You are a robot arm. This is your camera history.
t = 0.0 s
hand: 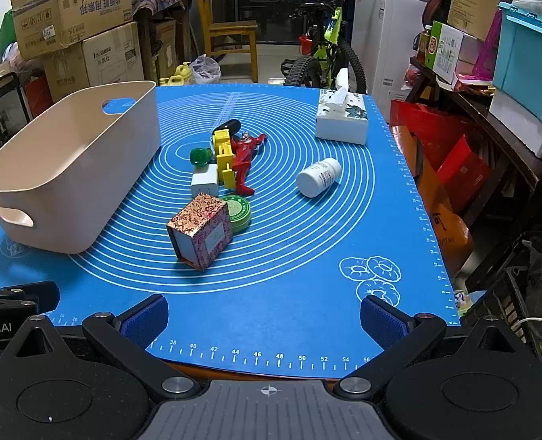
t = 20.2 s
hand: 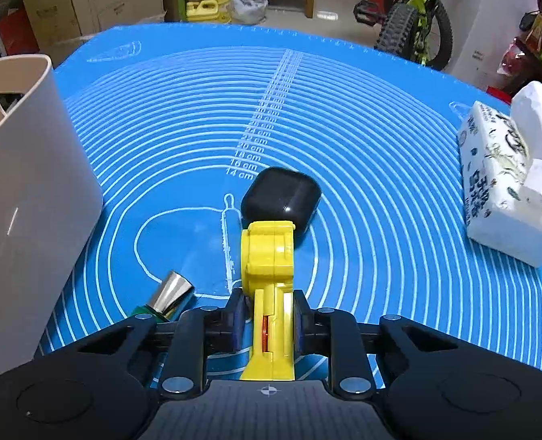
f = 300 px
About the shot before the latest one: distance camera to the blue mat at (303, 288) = 30 centimetres
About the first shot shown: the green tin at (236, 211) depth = 35 centimetres
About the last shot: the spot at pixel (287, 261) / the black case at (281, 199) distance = 6 centimetres
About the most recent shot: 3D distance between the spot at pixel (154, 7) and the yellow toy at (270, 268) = 108 centimetres
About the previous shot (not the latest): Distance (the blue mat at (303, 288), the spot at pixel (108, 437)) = 27 centimetres
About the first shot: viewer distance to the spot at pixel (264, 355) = 24 centimetres
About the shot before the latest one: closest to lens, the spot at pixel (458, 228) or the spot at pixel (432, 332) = the spot at pixel (432, 332)
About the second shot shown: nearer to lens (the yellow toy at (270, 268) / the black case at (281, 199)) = the yellow toy
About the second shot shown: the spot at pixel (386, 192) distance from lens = 21 centimetres
